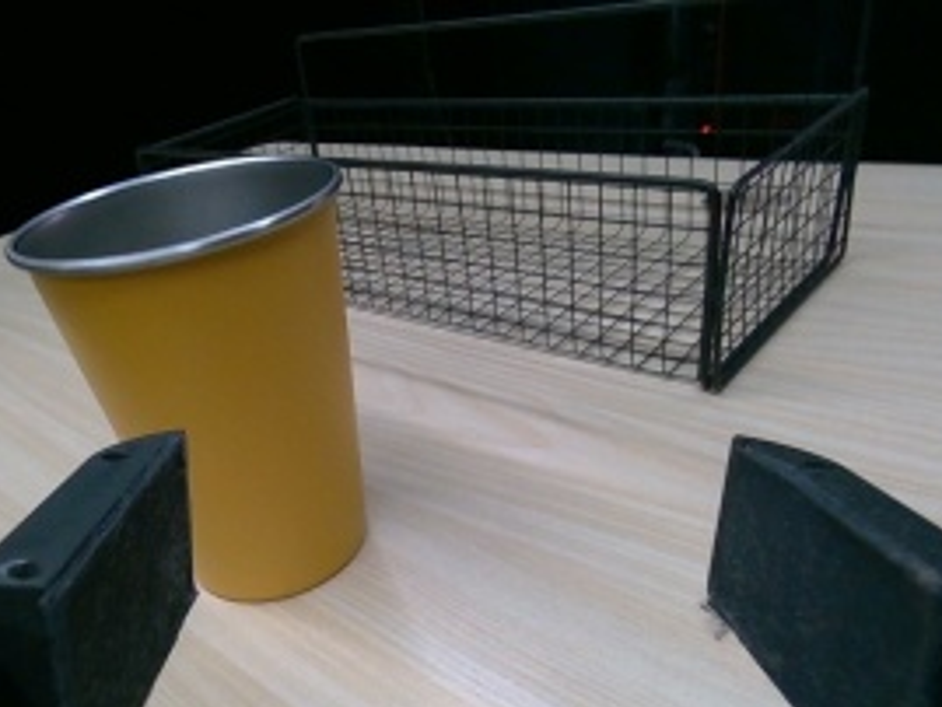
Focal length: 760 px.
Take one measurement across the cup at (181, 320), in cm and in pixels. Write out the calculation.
Real size ≈ 12.2 cm
Edge pixels: (171, 173), (201, 581)
Size in the image = √((201 − 171)² + (581 − 173)²) = 409 px
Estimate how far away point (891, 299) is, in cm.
31.9
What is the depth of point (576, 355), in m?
0.32
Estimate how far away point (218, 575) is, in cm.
22.1
